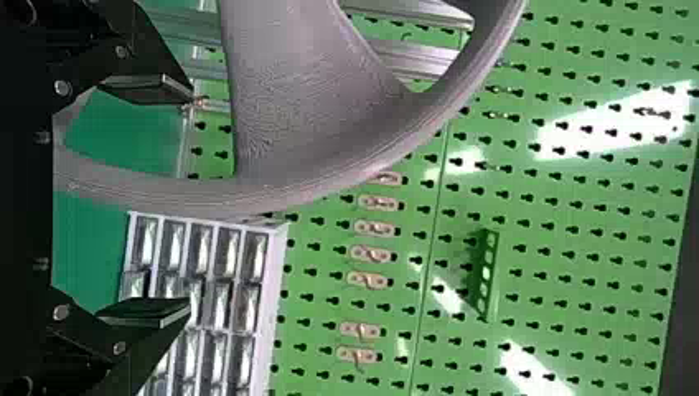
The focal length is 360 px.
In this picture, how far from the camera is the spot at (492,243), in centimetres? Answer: 64.7 centimetres
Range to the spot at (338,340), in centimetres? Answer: 69.1 centimetres
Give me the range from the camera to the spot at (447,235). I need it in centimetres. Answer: 69.3 centimetres
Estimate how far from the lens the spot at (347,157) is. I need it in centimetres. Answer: 13.9 centimetres
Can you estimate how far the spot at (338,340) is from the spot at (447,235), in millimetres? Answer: 295 millimetres
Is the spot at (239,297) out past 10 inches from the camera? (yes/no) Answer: yes
